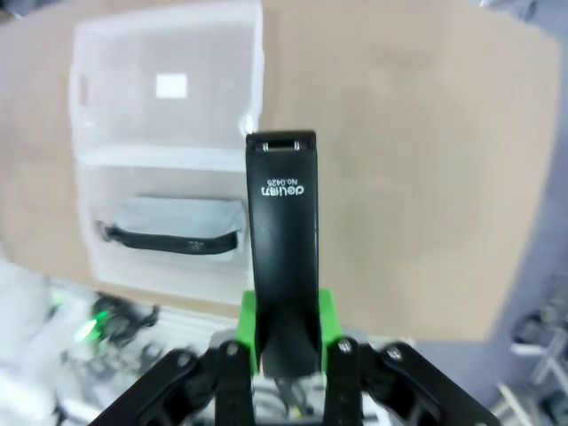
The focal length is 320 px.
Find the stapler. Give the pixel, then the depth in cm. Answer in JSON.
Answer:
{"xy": [282, 240], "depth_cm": 12.9}

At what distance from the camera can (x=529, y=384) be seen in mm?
1723

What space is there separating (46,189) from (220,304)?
43.2cm

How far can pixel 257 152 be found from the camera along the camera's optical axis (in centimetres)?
12.4

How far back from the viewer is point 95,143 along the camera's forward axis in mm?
451

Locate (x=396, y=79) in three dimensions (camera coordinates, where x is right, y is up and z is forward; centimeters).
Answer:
(15.8, 19.8, 41.1)

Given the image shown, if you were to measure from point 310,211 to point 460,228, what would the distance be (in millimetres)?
451

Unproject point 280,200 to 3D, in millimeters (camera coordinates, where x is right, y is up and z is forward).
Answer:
(-2, 7, 125)

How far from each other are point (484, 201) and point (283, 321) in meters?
0.464

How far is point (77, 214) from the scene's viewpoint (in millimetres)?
543

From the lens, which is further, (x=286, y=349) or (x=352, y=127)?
(x=352, y=127)

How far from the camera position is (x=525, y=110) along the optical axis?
396mm

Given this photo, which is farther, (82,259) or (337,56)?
(82,259)

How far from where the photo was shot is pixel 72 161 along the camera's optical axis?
0.503 m

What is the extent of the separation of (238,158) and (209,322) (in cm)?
50.3

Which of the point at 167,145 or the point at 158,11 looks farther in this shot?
the point at 167,145

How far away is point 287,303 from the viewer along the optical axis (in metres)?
0.136

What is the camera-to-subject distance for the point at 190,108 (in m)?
0.452
